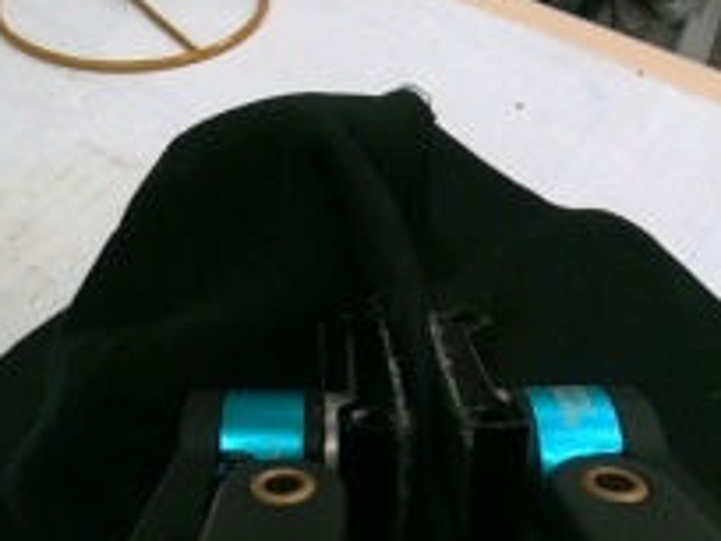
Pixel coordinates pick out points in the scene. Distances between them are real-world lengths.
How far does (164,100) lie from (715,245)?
0.870 ft

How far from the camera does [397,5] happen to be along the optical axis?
0.47m

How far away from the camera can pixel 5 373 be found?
247 millimetres

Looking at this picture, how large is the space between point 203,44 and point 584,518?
1.304 ft

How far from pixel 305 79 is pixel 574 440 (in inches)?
13.71

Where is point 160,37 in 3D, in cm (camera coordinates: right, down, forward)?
(-11.0, -12.7, 42.3)

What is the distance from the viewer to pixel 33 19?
42.6cm

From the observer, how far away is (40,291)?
11.32 inches

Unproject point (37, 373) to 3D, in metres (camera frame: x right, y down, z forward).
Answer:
(-0.107, 0.034, 0.247)

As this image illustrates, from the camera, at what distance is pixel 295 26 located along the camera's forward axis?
1.457 feet

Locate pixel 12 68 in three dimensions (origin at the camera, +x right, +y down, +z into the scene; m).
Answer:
(-0.179, -0.103, 0.390)

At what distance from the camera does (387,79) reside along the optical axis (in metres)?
0.41

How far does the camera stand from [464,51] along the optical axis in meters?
0.44

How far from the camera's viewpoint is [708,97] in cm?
43.8

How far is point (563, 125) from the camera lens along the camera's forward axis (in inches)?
15.70

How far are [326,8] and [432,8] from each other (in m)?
0.06

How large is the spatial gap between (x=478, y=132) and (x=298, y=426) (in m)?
0.32
